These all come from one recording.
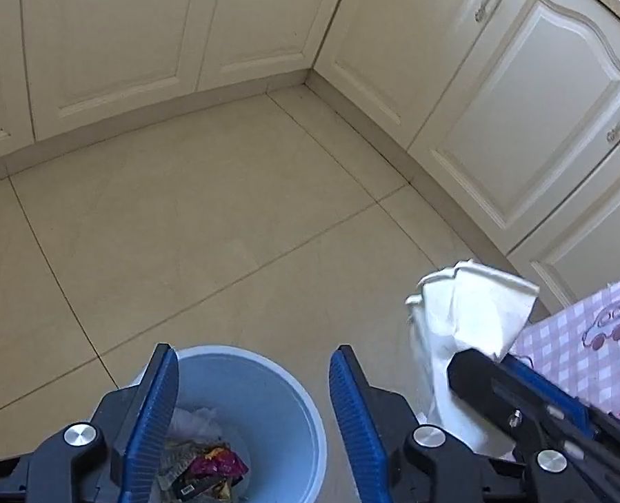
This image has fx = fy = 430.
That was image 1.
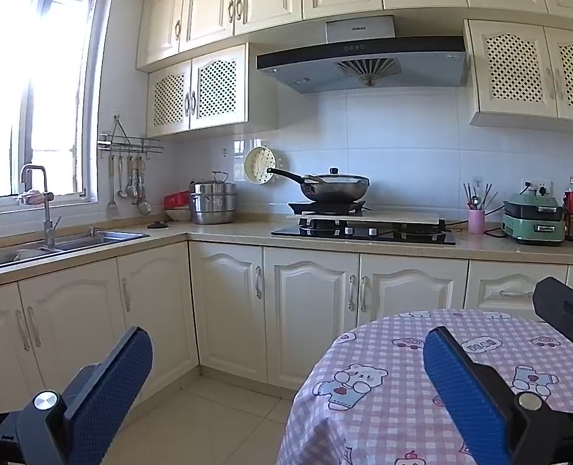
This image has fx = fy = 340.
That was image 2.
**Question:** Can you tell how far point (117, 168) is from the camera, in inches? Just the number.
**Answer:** 70.5

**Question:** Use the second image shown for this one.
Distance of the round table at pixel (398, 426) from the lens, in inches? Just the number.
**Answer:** 14.4

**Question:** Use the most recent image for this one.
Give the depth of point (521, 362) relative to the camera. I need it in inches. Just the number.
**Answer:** 18.3

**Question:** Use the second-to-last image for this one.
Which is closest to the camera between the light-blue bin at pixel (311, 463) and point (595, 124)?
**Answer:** light-blue bin at pixel (311, 463)

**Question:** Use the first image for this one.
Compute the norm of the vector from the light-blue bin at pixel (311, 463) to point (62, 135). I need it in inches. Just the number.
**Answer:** 32.3

